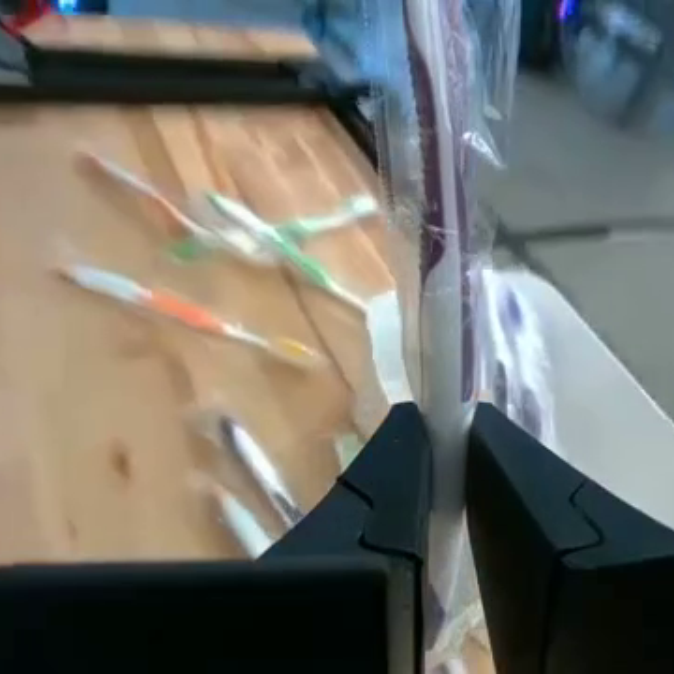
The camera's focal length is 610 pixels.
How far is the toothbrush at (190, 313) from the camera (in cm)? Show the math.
Physical span ≈ 18.2 cm
Endpoints: (62, 266), (320, 361)
Span in the image = √((320 − 62)² + (361 − 266)²) = 275 px
Depth = focal length × physical span ÷ span in the image = 610 × 18.2 ÷ 275 = 40.4 cm
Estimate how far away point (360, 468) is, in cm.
7.8
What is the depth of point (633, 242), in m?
2.367
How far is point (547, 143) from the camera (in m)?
2.770
